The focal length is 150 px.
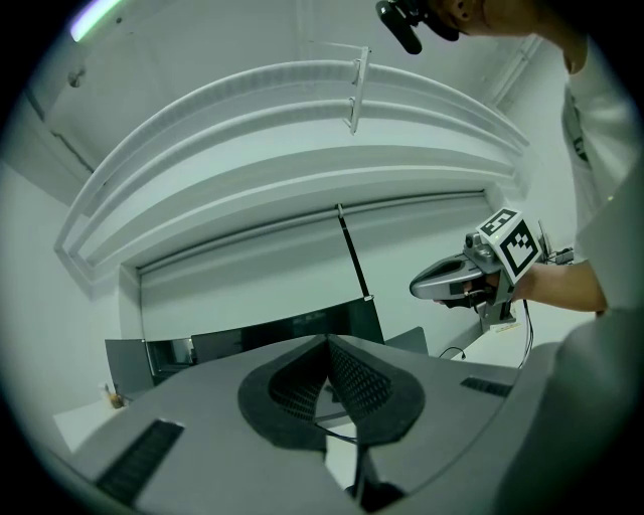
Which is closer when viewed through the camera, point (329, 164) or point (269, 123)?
point (269, 123)

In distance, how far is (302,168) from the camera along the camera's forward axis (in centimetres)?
82.3

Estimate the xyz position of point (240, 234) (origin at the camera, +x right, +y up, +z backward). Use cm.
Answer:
(-54.0, 15.3, -91.1)

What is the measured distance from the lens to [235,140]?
0.629 meters

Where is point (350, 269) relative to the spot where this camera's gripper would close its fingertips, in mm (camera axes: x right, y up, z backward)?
(152, -12, -798)

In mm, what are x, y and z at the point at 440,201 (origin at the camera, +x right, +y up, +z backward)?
(982, 482, -1062)

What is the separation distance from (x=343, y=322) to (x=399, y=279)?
63.3 cm

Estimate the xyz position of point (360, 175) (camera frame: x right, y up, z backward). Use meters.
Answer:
(0.220, 0.500, -0.836)

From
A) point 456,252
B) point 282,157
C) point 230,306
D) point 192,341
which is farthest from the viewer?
point 456,252

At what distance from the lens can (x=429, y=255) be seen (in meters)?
0.936

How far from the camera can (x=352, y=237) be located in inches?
37.65

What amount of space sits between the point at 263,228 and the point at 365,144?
830 millimetres

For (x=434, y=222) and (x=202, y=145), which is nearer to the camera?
(x=202, y=145)

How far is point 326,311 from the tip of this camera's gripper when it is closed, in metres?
0.333

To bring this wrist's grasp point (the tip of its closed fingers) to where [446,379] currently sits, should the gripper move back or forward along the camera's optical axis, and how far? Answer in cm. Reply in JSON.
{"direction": "back", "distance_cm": 6.6}

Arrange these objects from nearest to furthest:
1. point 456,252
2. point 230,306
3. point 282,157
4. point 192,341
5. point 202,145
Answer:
point 192,341 < point 202,145 < point 282,157 < point 230,306 < point 456,252

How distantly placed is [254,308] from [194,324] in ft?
1.537

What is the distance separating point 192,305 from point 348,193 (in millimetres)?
1258

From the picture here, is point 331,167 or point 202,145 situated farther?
point 331,167

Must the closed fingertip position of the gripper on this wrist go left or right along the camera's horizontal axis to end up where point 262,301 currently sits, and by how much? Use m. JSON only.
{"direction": "left", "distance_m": 0.374}

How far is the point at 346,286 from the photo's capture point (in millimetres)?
882

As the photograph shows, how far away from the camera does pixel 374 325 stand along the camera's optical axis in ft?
1.385

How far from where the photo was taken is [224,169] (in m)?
0.705

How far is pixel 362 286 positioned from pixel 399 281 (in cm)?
24.5

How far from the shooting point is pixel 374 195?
95.8 cm

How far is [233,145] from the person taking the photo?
2.144 feet

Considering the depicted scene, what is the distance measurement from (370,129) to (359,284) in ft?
3.057
